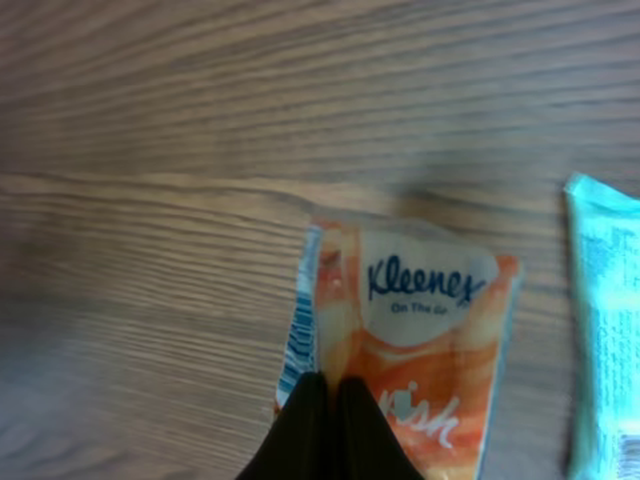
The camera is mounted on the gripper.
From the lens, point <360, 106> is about 20 centimeters away.
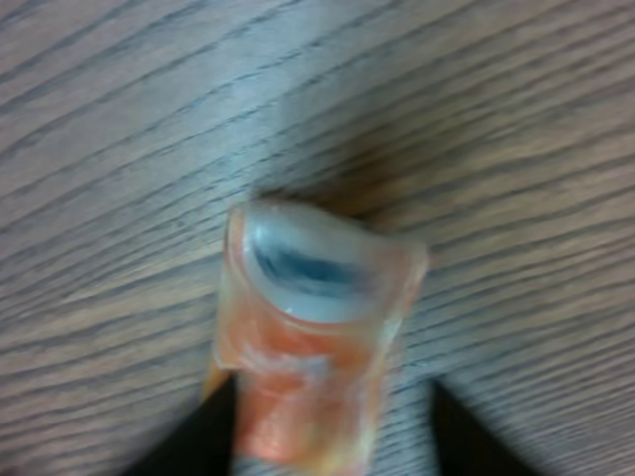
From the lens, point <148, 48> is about 12 centimeters away.
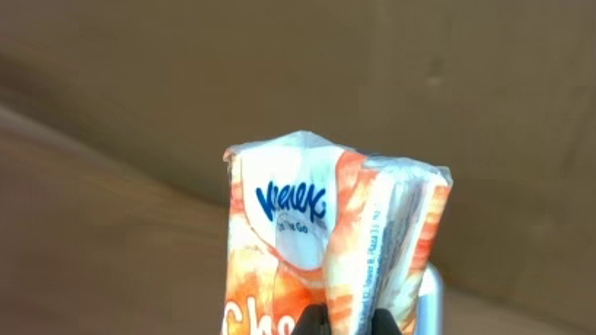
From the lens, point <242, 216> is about 11 centimeters away.
